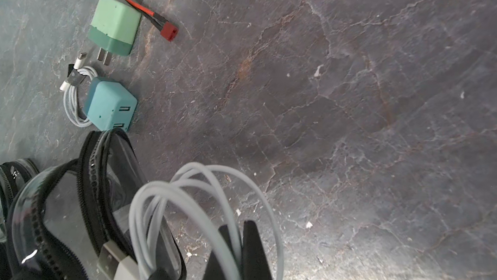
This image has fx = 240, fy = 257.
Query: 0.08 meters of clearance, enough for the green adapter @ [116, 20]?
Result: yes
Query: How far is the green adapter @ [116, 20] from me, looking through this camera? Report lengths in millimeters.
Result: approximately 225 millimeters
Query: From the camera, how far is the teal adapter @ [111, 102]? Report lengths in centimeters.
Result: approximately 22.5 centimeters
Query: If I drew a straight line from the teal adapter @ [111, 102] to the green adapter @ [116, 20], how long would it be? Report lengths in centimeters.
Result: approximately 7.3 centimeters
